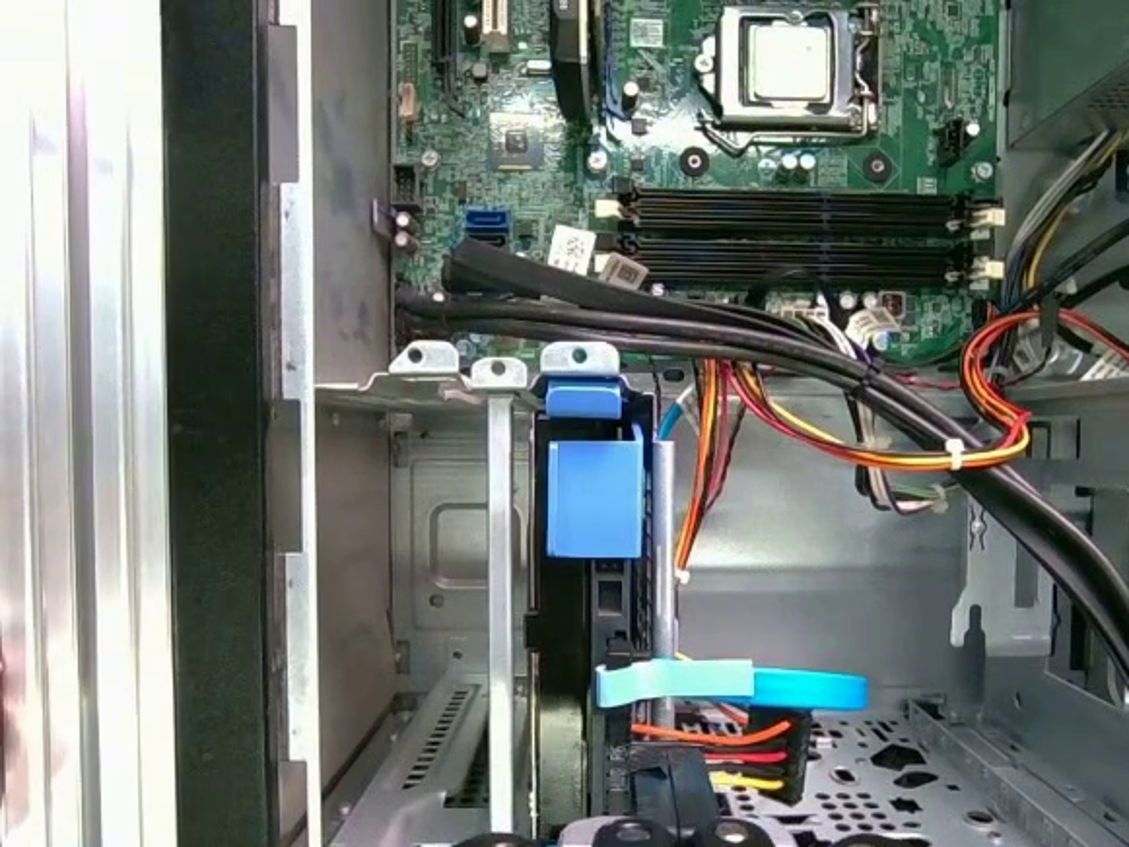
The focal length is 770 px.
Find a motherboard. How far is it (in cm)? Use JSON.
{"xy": [688, 146], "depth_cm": 30.9}
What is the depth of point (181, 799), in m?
0.15
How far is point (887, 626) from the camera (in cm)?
33.7
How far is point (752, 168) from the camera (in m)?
0.31
